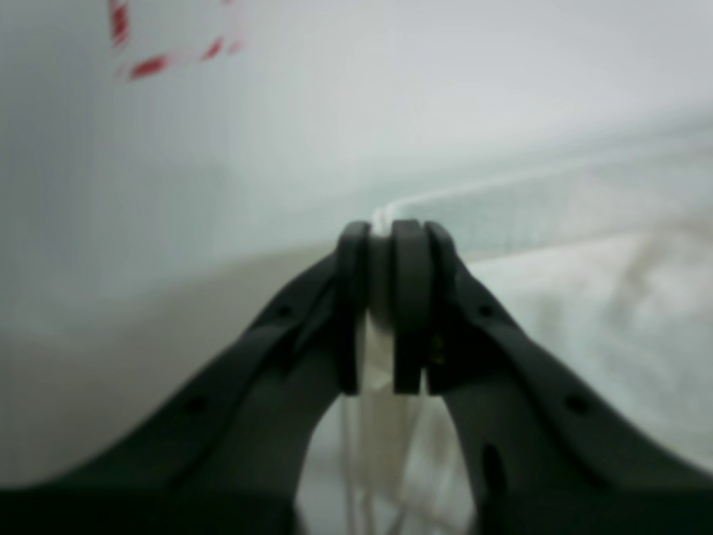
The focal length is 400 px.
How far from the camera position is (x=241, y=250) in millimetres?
210

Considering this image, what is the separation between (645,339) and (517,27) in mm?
139

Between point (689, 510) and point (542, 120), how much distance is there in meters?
0.159

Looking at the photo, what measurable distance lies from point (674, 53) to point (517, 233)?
9.2 cm

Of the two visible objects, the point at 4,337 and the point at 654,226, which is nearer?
the point at 654,226

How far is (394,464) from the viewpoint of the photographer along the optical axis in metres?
0.170

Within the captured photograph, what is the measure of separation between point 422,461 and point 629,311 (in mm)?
101

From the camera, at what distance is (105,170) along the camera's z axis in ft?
0.804

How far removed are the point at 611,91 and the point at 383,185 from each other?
3.95 inches

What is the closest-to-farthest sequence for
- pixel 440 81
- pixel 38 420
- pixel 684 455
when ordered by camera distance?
pixel 684 455 → pixel 440 81 → pixel 38 420

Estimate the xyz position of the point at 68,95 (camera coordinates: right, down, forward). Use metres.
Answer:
(-0.175, -0.105, 0.261)

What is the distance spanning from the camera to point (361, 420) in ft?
0.584

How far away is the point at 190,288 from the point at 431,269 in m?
0.161

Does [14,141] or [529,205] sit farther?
[14,141]

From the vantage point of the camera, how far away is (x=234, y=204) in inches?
8.42

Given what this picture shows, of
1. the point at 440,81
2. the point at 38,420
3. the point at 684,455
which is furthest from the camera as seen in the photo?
the point at 38,420

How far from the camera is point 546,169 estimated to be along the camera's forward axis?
159 mm

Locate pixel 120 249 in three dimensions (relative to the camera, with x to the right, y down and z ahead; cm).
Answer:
(-13.1, -1.0, 23.8)

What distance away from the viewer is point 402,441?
0.170 metres

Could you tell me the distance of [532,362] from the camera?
67mm

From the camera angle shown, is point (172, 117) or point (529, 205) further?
point (172, 117)

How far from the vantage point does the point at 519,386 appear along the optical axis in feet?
0.209

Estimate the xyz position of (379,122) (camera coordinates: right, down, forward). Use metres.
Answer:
(0.011, -0.067, 0.189)
